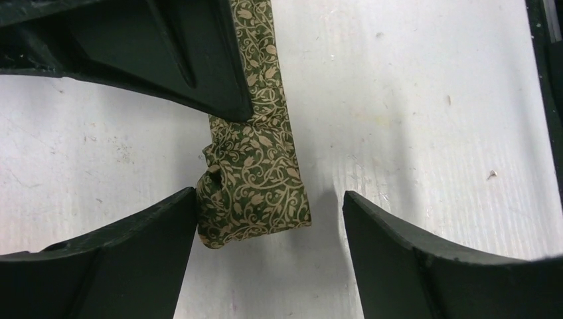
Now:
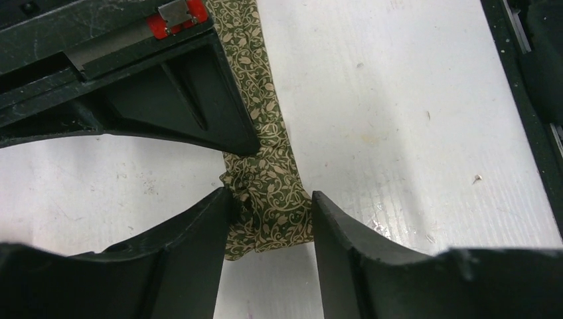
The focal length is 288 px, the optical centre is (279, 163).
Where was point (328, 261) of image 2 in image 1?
on the gripper
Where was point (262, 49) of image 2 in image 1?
[267, 3]
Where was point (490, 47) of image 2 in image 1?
[524, 30]
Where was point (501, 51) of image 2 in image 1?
[532, 36]
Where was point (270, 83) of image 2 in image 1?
[272, 45]
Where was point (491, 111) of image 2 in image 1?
[516, 102]
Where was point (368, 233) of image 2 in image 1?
on the gripper
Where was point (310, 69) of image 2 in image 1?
[322, 33]
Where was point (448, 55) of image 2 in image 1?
[477, 34]
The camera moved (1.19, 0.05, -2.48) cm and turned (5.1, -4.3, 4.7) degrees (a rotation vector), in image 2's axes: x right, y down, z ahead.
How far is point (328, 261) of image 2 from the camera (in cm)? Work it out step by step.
In image 1: it moves with the camera, so can't triangulate
Depth: about 9.4 cm
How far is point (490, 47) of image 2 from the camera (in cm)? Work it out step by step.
In image 1: (524, 30)
Lens distortion: small
Without the rotation = (524, 30) rotated by (-5.1, 4.3, -4.7) degrees = (541, 32)
Shift in x = 541 - 490 = 51 px
Pixels from centre = 541 - 279 = 262 px
Depth = (focal length * move right - pixels from centre * move ahead) / shift = (288 * 1.19 - 262 * (-2.48)) / 51 = (342.72 - (-649.76)) / 51 = 992.48 / 51 = 19.5 cm
